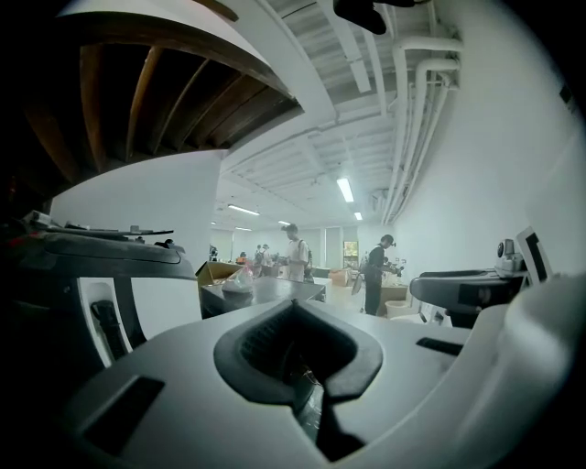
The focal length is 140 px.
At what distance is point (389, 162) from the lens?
2.098 meters

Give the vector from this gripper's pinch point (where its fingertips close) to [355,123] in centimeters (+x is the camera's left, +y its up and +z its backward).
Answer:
(-64.2, 116.7, -100.9)

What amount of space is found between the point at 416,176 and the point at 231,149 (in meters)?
3.005

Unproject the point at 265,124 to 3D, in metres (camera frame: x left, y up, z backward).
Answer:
(0.314, 1.327, -1.425)

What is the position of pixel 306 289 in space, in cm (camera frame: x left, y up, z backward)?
(-9.3, -36.2, -84.8)

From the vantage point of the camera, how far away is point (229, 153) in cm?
180.2

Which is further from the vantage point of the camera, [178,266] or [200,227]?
[200,227]

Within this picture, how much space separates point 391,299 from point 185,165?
13.519 ft

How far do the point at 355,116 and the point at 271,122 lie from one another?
0.942 metres

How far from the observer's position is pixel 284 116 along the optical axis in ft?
4.196

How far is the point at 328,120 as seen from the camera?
1212mm

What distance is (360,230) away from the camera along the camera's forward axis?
4.986 m

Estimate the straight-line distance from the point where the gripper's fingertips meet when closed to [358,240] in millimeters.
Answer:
5479

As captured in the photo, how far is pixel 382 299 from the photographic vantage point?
7.983 ft

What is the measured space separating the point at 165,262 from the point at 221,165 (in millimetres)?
2245

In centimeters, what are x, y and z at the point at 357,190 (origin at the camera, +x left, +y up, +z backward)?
(-171.9, 111.4, -334.1)

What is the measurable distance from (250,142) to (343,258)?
4928mm

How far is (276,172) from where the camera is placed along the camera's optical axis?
2.735 meters

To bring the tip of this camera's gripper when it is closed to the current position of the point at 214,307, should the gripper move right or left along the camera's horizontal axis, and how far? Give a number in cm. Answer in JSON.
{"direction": "left", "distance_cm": 41.5}

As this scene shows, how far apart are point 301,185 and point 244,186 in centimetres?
136.3

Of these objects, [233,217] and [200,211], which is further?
[233,217]

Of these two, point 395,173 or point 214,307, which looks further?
point 395,173

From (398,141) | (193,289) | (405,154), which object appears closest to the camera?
(193,289)

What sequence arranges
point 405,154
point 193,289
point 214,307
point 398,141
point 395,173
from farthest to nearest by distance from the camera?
1. point 395,173
2. point 405,154
3. point 398,141
4. point 214,307
5. point 193,289

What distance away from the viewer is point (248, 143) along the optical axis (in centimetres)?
158.0

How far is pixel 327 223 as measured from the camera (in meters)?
5.215

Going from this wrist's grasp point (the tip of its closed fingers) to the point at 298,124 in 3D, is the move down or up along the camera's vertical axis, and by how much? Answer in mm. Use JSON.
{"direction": "up", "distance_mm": 1242}
